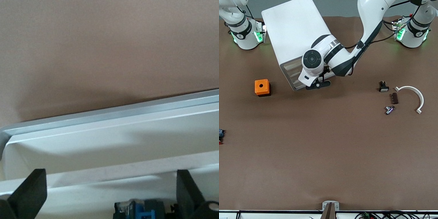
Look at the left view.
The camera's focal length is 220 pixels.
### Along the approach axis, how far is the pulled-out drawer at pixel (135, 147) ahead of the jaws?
6.2 cm

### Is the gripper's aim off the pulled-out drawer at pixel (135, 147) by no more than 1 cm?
no

